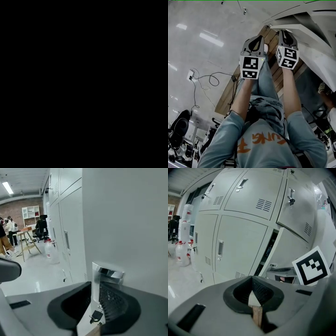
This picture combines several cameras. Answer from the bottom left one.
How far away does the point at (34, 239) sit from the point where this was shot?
3556 mm.
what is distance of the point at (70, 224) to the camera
269 mm.
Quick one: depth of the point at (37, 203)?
3519 mm.
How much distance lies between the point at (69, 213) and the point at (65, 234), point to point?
123 mm.
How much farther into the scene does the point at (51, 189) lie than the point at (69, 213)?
131 mm.
